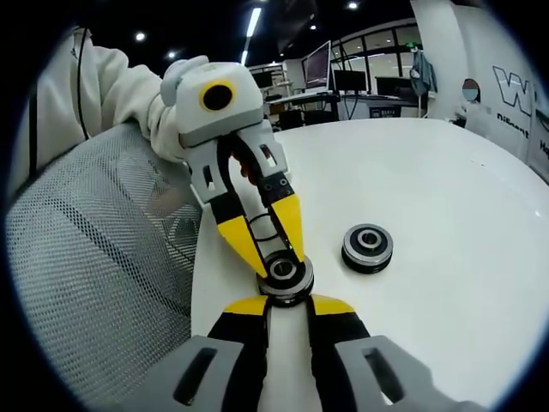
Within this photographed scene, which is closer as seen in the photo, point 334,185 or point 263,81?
point 334,185

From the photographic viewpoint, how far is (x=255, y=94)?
0.419 feet

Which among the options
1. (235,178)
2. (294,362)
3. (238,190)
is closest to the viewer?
(294,362)

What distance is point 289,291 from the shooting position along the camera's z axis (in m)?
0.114

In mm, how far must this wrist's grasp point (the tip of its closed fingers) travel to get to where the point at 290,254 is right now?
31

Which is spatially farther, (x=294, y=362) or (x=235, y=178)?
(x=235, y=178)

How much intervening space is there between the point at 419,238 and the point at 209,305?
20.2 centimetres

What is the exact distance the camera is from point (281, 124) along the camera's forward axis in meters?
3.566

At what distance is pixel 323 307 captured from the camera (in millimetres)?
87

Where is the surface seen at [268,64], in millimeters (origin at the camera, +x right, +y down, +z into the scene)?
(-396, -4369, 4115)

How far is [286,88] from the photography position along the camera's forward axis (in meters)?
3.806

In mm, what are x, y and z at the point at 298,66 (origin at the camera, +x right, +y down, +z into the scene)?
(461, -4221, 4050)

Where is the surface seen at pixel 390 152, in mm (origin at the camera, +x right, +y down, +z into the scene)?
(221, -121, 310)

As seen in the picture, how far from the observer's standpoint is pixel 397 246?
141mm

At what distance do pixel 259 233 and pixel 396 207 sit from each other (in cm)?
16.0

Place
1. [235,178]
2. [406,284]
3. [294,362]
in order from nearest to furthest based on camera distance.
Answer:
[294,362] → [406,284] → [235,178]

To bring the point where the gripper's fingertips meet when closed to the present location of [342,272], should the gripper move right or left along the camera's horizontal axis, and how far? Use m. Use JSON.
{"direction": "right", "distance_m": 0.044}

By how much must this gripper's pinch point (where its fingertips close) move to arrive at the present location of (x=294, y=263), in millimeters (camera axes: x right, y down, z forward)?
(5, -24, 2)

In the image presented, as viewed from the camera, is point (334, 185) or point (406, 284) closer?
point (406, 284)

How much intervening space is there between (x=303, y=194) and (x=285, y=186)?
10.5 centimetres

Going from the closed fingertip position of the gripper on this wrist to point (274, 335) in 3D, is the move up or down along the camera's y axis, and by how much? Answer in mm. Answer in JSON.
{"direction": "down", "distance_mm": 23}

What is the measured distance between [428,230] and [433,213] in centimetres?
3.5

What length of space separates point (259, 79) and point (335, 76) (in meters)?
1.797

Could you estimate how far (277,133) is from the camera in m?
0.560

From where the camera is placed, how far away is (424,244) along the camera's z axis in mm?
133

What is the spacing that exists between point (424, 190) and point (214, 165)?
258mm

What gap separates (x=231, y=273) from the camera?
0.507 ft
